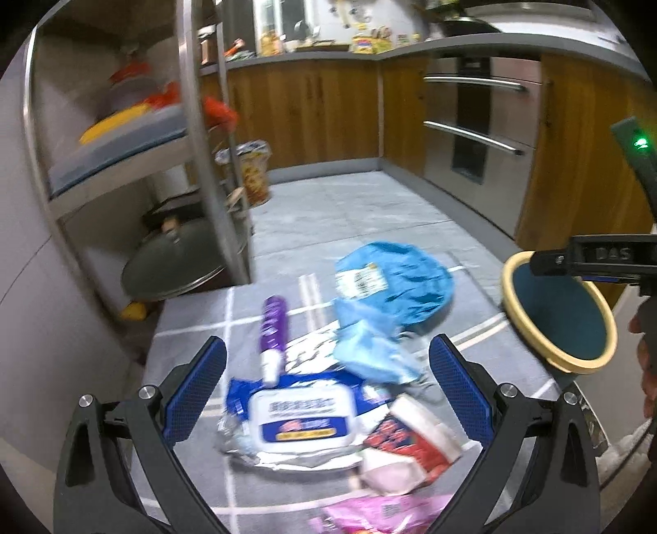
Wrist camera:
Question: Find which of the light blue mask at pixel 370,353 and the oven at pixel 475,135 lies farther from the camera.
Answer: The oven is farther.

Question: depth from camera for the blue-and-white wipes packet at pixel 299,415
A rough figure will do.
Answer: About 8 inches from the camera.

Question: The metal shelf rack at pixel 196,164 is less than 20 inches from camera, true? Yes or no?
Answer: Yes.

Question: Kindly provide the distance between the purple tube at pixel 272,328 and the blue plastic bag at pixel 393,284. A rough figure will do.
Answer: Approximately 7 inches.

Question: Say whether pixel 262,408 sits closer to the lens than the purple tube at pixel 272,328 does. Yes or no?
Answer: Yes.

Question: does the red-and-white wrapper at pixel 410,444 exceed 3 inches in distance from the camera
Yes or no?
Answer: Yes.

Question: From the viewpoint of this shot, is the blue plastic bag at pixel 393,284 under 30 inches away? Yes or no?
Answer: Yes.

